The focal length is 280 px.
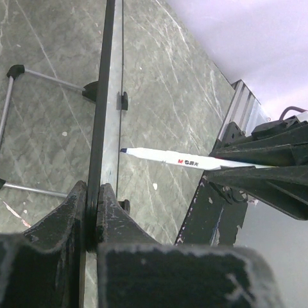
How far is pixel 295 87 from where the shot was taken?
2.476 ft

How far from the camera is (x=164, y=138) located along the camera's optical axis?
0.479 metres

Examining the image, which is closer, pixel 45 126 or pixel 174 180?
pixel 45 126

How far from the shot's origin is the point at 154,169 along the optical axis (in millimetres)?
438

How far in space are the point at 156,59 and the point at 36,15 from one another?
246mm

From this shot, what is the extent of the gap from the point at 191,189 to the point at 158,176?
0.253ft

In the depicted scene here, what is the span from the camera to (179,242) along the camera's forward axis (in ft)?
1.379

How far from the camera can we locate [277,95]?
78.4 cm

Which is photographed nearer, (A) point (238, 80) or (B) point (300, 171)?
(B) point (300, 171)

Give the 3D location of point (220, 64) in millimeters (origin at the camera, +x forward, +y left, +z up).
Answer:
(775, -174, 238)

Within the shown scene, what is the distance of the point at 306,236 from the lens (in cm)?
72.7

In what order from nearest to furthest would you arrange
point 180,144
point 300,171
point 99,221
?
point 99,221 → point 300,171 → point 180,144

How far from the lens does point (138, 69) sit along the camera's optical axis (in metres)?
0.496

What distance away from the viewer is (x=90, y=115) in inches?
15.02

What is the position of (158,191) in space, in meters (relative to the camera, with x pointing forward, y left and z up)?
(0.427, -0.006, -0.057)

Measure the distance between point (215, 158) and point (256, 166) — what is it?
0.089ft

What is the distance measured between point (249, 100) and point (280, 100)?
3.21 inches
